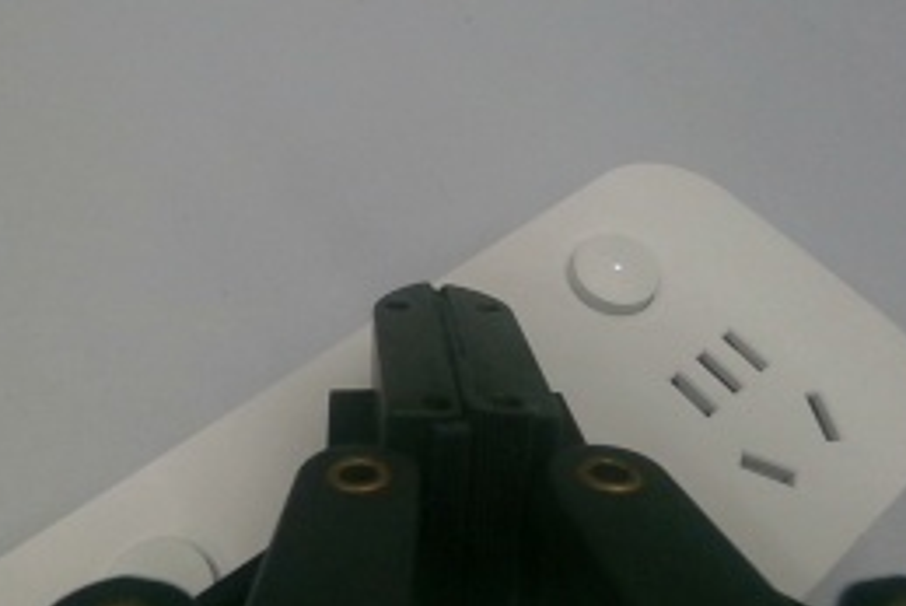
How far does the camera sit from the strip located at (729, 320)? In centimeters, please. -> 12.0 centimeters
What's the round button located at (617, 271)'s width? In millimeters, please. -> 14 millimeters
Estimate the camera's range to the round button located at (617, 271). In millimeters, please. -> 123 millimeters
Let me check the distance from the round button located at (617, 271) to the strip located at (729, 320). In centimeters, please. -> 1.9 centimeters
